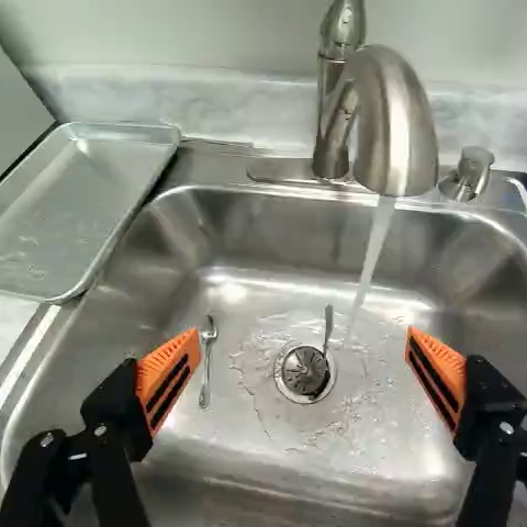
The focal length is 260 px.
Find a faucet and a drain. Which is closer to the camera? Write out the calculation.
Faucet: at (377, 85), depth: about 15.9 cm
Drain: at (304, 370), depth: about 47.9 cm
Depths: 15.9 < 47.9
Answer: faucet
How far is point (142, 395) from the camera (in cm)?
11.9
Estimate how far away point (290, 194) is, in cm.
39.7
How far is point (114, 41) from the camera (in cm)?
38.2
